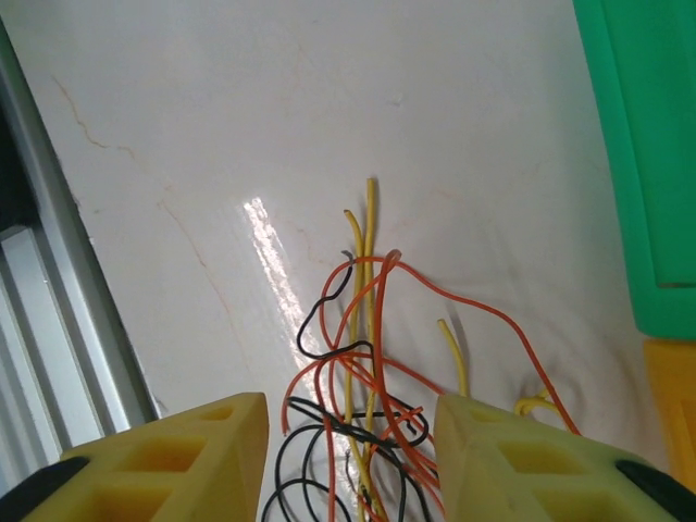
real distance the spot at pixel 448,24 to the spot at pixel 487,253 - 92 mm
measured distance the spot at pixel 333,334 to the spot at pixel 220,240 - 67 mm
the spot at pixel 302,245 ↔ the spot at pixel 141,70 distance - 116 mm
depth at the spot at pixel 97,370 - 215 mm
camera range to the spot at pixel 333,334 - 184 mm
camera depth of the spot at pixel 220,240 - 195 mm
